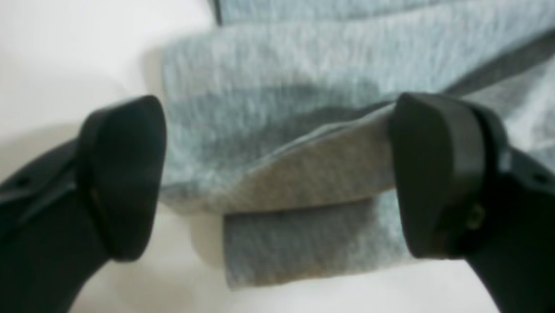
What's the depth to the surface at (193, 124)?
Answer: 144 mm
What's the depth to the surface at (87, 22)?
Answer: 159 mm
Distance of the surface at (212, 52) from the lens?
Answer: 140 mm
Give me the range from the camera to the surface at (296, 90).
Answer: 138 mm
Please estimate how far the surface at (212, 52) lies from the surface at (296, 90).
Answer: 34 mm
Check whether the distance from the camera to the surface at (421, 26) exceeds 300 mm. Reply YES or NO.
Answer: NO
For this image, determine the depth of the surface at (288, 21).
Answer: 142 mm
